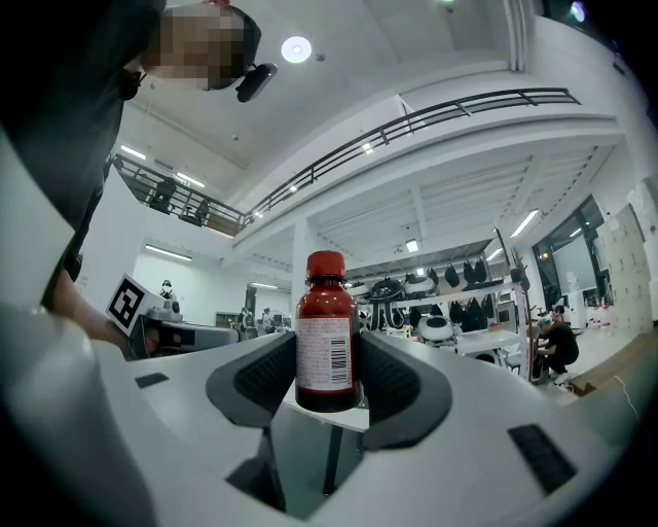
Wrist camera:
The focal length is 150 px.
Query: I'd like to know which is nearer the camera: point (x=270, y=250) or point (x=321, y=162).
Result: point (x=321, y=162)
Query: How far apart are point (x=270, y=250) and point (x=247, y=162) in real space, point to point? In m, please.
Result: 3.12
Query: How far off is point (x=247, y=162) from whoever took this picture? In m, please.
Result: 4.18
Query: When you look at this picture and think about how far things are from the camera, which would you say is nearer, point (x=252, y=212) or point (x=449, y=251)?
Result: point (x=449, y=251)
Query: What is the direct line distance between point (x=252, y=212) and point (x=321, y=162)? In m, please.
Result: 2.33
